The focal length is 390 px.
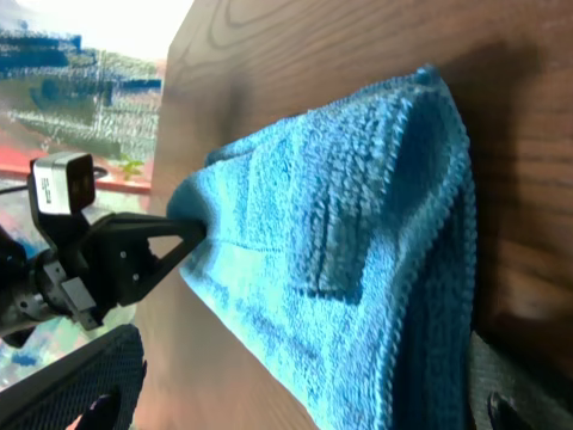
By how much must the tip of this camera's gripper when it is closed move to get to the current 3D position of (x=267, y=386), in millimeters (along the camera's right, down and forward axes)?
(-14, 57, 113)

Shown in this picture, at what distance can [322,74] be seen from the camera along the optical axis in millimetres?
183

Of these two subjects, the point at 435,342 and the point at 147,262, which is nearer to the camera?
the point at 435,342

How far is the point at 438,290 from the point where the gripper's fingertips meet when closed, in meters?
0.038

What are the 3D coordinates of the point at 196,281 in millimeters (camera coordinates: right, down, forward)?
(-72, 54, 317)

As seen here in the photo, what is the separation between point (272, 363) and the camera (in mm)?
173

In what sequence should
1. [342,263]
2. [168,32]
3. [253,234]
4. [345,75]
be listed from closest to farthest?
[342,263]
[345,75]
[253,234]
[168,32]

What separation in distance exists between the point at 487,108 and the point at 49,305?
1.078 ft

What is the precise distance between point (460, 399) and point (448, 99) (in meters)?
0.075

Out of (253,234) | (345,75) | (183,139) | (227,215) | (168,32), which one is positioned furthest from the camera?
(168,32)

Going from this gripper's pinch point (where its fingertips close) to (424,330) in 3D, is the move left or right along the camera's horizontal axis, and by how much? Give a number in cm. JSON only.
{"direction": "right", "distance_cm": 3.1}

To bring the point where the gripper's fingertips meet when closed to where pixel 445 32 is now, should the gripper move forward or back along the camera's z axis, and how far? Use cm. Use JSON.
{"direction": "forward", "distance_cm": 1.8}

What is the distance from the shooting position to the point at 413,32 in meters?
0.126

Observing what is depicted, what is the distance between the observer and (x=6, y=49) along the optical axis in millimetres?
1004

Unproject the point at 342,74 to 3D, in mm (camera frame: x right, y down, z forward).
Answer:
(24, -61, 168)

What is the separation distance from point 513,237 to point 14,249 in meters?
0.362

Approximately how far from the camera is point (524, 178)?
86mm

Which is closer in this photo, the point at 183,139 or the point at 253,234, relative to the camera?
the point at 253,234

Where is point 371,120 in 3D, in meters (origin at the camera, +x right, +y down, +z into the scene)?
(0.022, -0.024, 0.098)

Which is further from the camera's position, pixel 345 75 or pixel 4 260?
pixel 4 260

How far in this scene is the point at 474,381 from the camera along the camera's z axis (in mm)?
89

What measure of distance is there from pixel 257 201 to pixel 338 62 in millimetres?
77

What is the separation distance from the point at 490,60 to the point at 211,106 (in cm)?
34.8

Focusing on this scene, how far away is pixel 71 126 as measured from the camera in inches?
42.42

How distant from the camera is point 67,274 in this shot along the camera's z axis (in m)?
0.289

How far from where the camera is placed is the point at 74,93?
1064 millimetres

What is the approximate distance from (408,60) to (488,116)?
1.64 inches
